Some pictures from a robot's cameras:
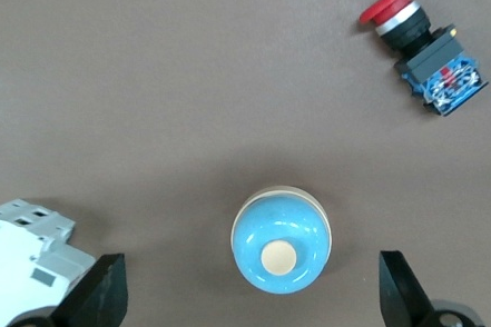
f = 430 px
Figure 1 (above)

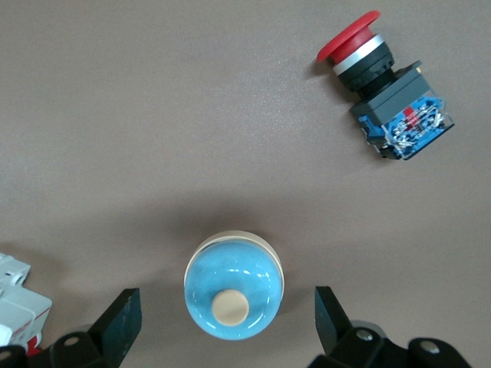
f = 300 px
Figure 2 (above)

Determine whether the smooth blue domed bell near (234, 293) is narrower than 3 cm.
nope
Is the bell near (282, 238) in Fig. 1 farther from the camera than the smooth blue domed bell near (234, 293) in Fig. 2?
yep
